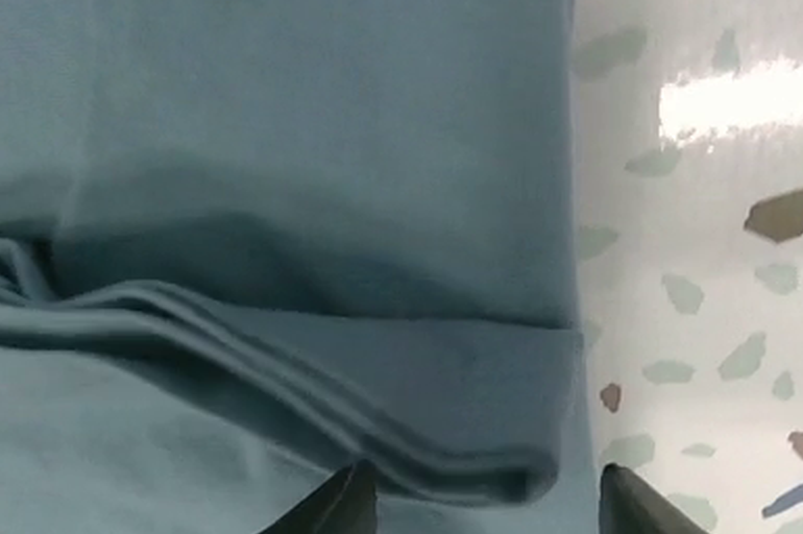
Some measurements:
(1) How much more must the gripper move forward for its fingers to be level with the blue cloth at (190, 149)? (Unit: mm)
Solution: 43
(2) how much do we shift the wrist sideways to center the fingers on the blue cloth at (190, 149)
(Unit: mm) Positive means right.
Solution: -53
